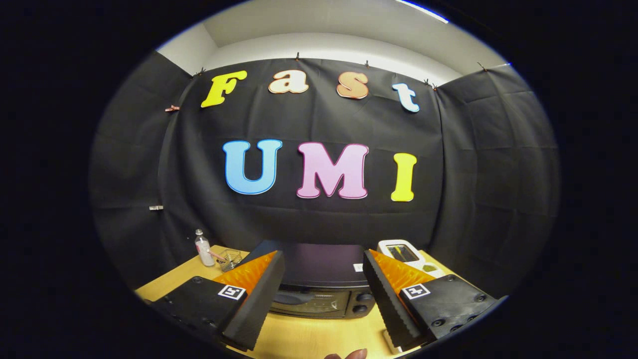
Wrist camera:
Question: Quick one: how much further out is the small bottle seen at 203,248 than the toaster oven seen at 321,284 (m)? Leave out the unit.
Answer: 0.183

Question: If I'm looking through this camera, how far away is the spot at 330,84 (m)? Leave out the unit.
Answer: 0.780

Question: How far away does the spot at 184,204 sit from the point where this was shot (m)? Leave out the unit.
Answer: 0.675

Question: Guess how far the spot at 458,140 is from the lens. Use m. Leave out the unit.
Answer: 0.775

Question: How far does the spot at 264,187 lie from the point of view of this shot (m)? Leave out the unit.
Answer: 0.768

